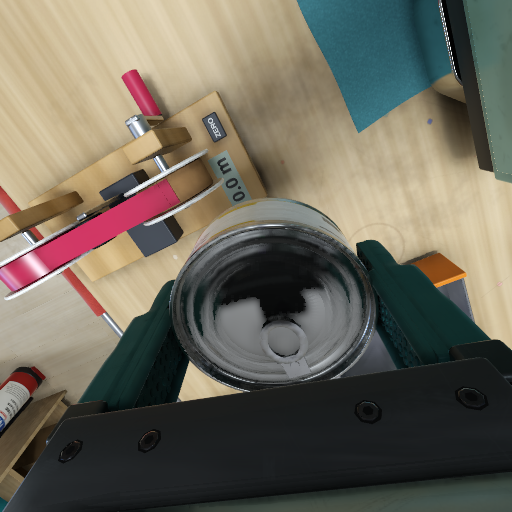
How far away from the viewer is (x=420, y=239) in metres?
0.38

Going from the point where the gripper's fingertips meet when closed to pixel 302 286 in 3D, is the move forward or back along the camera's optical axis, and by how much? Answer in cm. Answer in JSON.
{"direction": "back", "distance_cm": 3.4}

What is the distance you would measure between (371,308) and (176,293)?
0.261 feet

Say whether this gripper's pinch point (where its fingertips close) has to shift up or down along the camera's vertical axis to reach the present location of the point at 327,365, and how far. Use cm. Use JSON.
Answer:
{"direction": "down", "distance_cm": 3.5}

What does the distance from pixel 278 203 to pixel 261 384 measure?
0.09 meters

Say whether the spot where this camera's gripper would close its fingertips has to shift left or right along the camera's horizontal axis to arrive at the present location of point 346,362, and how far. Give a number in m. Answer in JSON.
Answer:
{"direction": "right", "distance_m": 0.032}

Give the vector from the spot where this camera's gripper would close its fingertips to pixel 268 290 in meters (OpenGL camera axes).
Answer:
(-0.003, 0.001, 0.033)

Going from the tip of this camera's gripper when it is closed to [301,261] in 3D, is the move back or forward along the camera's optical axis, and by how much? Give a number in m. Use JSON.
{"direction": "back", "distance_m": 0.039}

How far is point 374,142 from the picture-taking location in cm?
33.0

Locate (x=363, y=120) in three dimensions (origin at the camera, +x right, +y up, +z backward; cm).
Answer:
(11.6, 14.6, -32.0)

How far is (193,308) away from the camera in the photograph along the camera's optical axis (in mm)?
125

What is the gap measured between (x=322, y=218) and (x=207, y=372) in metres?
0.09

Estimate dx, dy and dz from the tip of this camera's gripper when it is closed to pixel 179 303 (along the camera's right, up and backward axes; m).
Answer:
(-0.040, -0.005, 0.028)

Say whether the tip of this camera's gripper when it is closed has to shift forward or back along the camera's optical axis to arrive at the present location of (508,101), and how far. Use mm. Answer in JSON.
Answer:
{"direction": "forward", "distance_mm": 57}

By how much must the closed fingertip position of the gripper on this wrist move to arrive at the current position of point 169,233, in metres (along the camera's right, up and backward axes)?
(-0.104, 0.039, -0.176)

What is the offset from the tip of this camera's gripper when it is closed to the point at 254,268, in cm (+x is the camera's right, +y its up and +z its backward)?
(-0.9, 1.0, 3.7)

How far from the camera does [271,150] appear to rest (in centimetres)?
33.7

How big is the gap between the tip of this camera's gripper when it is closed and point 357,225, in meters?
0.25

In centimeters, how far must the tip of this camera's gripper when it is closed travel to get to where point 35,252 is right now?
21.9

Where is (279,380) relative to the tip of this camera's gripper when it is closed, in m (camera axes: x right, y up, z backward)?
(0.003, -0.044, 0.012)
